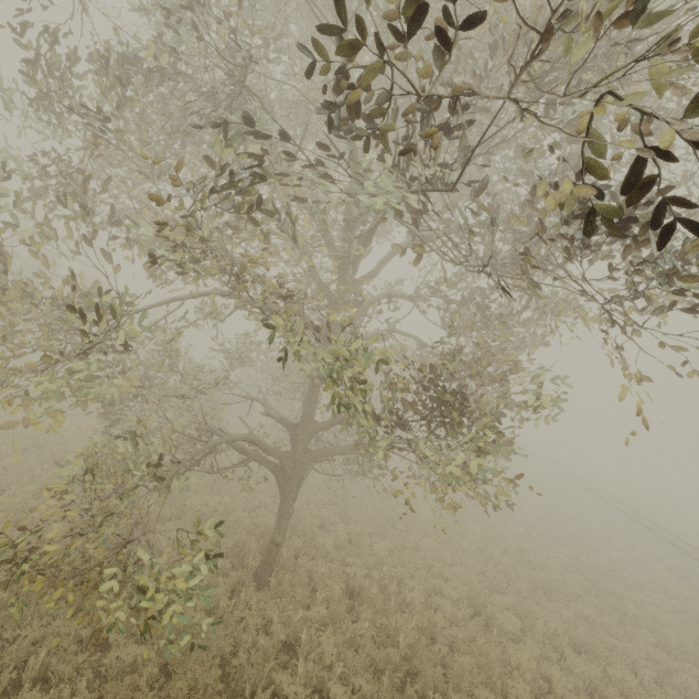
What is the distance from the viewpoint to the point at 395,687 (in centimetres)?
701

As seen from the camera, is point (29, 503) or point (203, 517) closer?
point (29, 503)

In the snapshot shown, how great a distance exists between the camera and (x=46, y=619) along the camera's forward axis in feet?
19.8

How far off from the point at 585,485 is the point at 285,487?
1172 inches

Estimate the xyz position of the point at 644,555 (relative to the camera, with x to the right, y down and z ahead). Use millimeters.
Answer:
(14501, 10128, 17407)

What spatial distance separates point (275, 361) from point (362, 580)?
23.4ft

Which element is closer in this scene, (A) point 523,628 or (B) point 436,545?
(A) point 523,628

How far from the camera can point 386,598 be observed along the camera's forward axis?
9.42 metres

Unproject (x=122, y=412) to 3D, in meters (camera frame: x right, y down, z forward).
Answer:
(-6.46, 1.81, 10.03)

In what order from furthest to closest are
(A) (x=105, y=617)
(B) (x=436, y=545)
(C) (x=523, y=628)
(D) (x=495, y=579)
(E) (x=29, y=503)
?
1. (B) (x=436, y=545)
2. (D) (x=495, y=579)
3. (C) (x=523, y=628)
4. (E) (x=29, y=503)
5. (A) (x=105, y=617)

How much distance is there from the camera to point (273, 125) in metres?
3.92

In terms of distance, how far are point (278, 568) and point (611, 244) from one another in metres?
10.0

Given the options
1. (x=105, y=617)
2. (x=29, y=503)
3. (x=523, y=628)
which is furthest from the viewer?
(x=523, y=628)

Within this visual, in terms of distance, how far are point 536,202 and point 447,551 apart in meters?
11.1

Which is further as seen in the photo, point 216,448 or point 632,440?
point 632,440

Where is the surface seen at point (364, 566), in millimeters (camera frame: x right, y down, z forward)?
(428, 6329, 10295)

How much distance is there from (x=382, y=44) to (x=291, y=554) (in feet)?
34.9

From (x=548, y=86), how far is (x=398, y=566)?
38.7 ft
